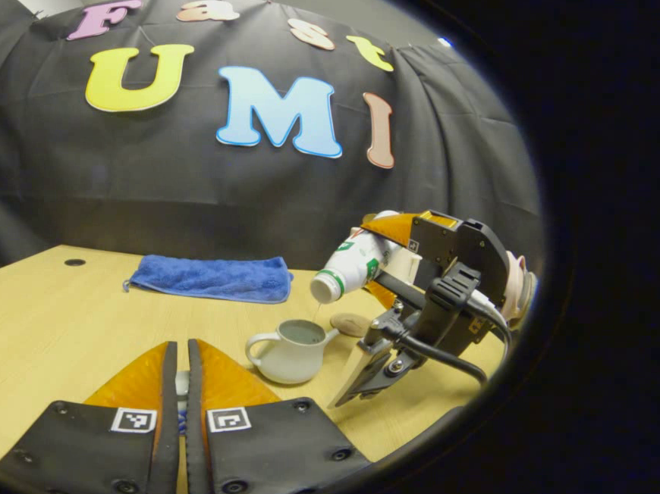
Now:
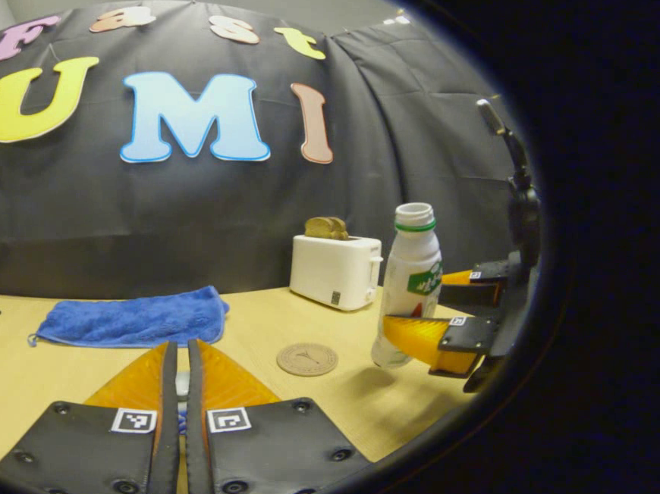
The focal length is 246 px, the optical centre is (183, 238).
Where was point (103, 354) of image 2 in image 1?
[191, 302]
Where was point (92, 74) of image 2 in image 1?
[188, 61]
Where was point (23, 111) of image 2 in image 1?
[124, 86]
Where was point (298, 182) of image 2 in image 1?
[362, 181]
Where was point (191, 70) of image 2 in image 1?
[276, 68]
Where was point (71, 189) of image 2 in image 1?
[170, 160]
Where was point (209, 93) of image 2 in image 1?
[294, 93]
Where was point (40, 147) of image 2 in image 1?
[140, 119]
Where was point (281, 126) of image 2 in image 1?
[352, 130]
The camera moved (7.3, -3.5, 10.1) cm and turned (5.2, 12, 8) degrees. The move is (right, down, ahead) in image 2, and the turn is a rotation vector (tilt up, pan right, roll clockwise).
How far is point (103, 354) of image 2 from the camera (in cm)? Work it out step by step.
In image 1: (191, 302)
Lens distortion: too large to triangulate
Depth ≈ 34.9 cm
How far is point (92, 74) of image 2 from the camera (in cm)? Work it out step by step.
In image 1: (188, 61)
Lens distortion: too large to triangulate
Depth ≈ 53.8 cm
